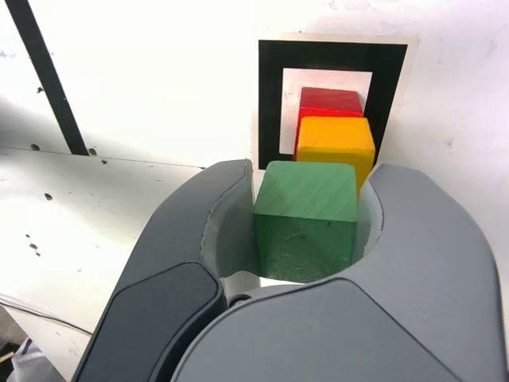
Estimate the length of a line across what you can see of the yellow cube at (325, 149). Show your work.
True size: about 4.0 cm
Opposite edges: (298, 145), (373, 158)
Size in the image = sqrt((373 - 298)^2 + (158 - 145)^2) = 76 px
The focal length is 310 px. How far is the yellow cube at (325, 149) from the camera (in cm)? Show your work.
Distance from the camera = focal length * true size / size in the image = 310 * 4.0 / 76 = 16.3 cm
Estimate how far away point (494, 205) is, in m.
0.26
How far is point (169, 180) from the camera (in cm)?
30.4
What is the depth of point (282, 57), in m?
0.22
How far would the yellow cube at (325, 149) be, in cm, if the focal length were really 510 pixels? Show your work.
Distance from the camera = focal length * true size / size in the image = 510 * 4.0 / 76 = 26.8 cm
